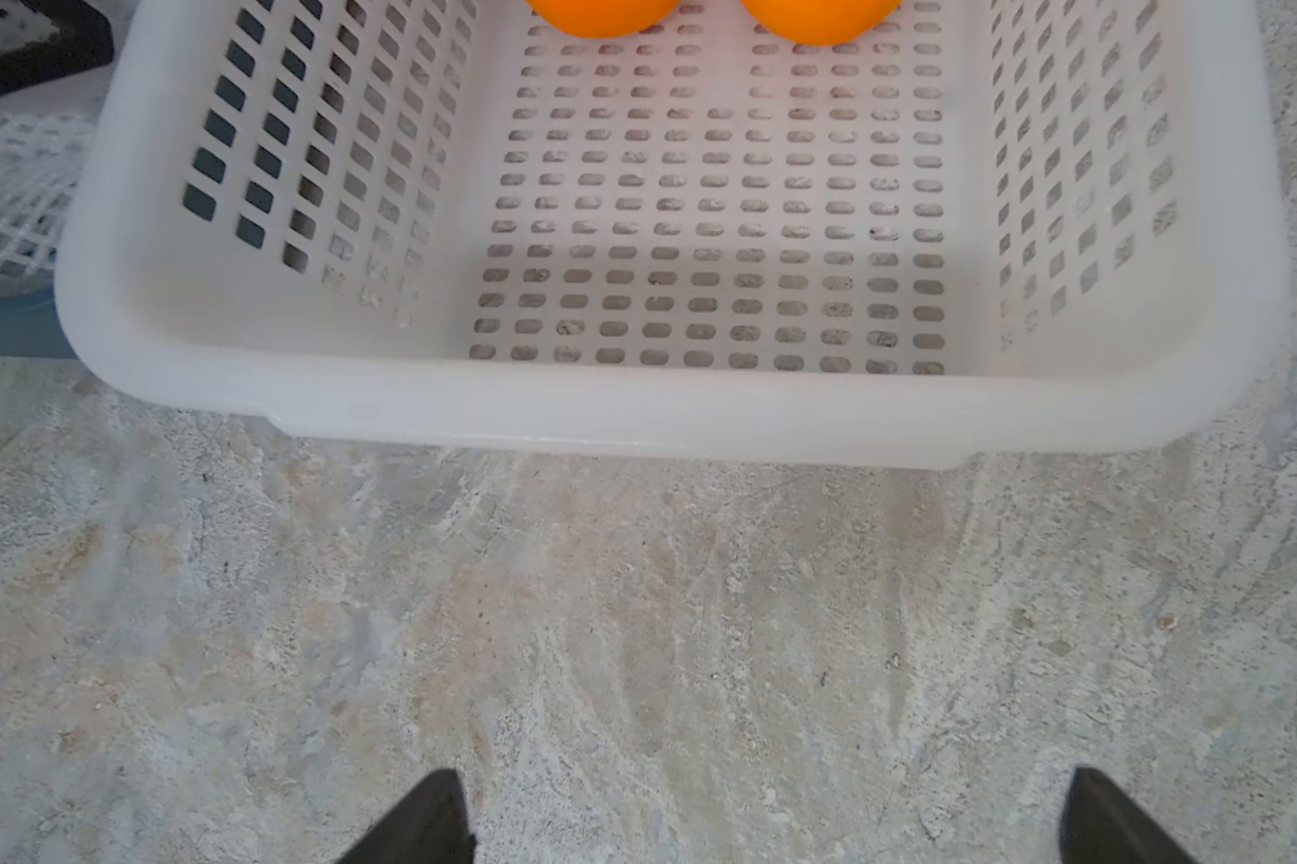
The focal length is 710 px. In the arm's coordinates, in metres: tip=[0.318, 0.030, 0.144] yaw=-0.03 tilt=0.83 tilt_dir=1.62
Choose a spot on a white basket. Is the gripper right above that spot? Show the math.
White basket: pixel (437, 222)
Spot straight below the gripper: (795, 733)
Error right in the image ≈ -0.129 m
Error up in the image ≈ 0.159 m
Image right, in the arm's axes = (cos(yaw), sin(yaw)) = (cos(-0.03), sin(-0.03)) = (1.000, -0.030)
Image up, in the arm's axes = (-sin(yaw), cos(yaw)) = (0.030, 1.000)
Move = error right · image right + error up · image up = -0.129 · (1.000, -0.030) + 0.159 · (0.030, 1.000) = (-0.124, 0.163) m
New position = tip + move = (0.318, 0.030) + (-0.124, 0.163) = (0.194, 0.193) m
Distance to move = √((-0.124)² + 0.163²) = 0.205 m
Lined up (within 0.02 m)? 0.205 ≥ 0.02, so no
